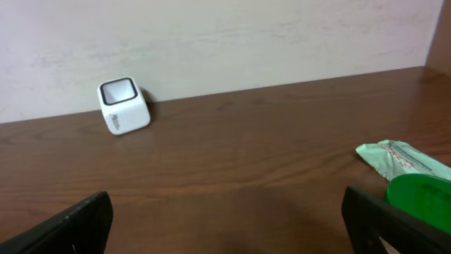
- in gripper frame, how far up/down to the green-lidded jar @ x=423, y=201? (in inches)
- 2.4 inches down
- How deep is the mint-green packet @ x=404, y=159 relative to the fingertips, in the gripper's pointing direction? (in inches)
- 7.0 inches
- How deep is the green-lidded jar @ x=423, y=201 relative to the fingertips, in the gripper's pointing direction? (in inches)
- 2.8 inches
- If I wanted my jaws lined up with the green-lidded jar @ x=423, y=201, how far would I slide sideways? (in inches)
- 6.3 inches right
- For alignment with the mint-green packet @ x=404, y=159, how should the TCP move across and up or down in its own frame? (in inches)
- 9.1 inches right, then 3.5 inches down
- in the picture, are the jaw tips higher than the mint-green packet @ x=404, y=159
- no
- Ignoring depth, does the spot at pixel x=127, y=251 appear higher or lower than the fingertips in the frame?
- lower
